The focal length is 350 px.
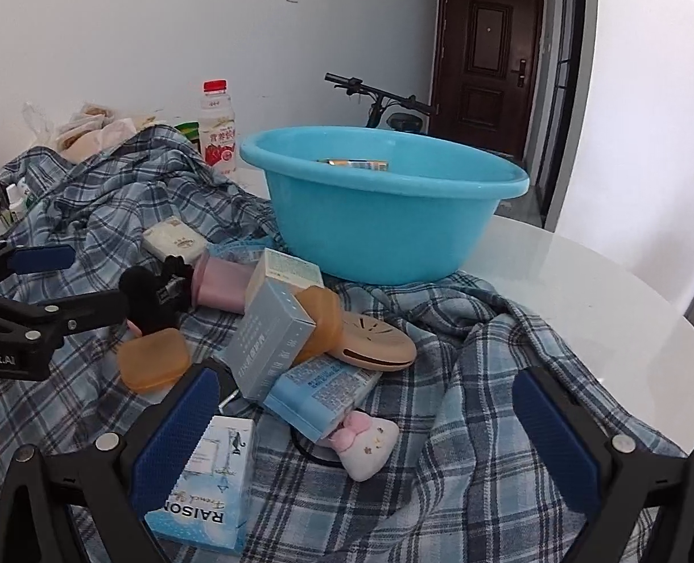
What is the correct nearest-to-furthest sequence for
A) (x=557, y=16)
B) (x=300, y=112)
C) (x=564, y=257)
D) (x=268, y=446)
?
1. (x=268, y=446)
2. (x=564, y=257)
3. (x=300, y=112)
4. (x=557, y=16)

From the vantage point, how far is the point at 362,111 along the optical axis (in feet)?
6.973

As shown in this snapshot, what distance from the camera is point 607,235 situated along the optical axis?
1.311 metres

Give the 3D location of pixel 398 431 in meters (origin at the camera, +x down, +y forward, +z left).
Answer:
(0.098, 0.211, -0.032)

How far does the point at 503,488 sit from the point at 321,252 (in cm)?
24.4

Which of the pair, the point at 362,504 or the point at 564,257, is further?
the point at 564,257

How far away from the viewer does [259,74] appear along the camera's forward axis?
1.162 meters

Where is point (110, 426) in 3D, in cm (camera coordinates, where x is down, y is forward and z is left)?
(11.2, 20.4, 18.0)

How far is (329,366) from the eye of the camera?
226 mm

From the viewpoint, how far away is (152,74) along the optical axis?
0.750 m

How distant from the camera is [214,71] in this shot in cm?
95.6

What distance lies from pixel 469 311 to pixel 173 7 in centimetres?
110.5

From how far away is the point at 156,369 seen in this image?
234 mm

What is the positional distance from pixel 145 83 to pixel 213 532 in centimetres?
103.4

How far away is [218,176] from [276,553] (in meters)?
0.472

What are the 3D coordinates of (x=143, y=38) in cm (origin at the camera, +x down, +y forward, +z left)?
(-64.9, 65.8, 56.9)

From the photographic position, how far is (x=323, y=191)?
0.264 metres

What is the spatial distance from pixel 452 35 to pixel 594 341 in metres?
4.196

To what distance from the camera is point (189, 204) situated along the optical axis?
449 millimetres

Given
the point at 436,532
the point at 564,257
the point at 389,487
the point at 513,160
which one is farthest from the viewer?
the point at 513,160

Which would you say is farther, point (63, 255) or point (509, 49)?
point (509, 49)

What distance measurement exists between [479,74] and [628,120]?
2904 millimetres
